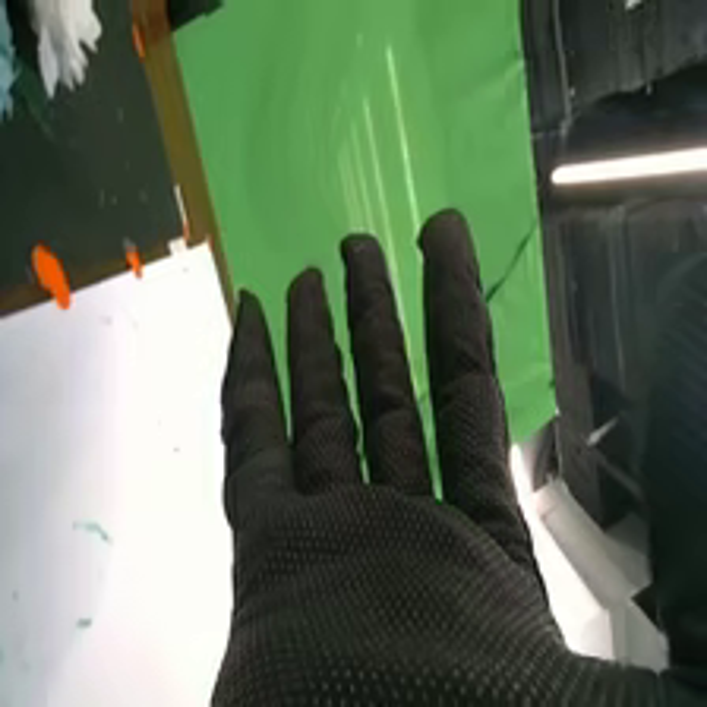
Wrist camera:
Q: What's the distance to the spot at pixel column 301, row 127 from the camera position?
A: The spot at pixel column 301, row 127 sits about 1.28 m away.
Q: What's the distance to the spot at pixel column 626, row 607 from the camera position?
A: The spot at pixel column 626, row 607 sits about 2.59 m away.
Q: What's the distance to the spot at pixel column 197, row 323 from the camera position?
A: The spot at pixel column 197, row 323 sits about 0.38 m away.
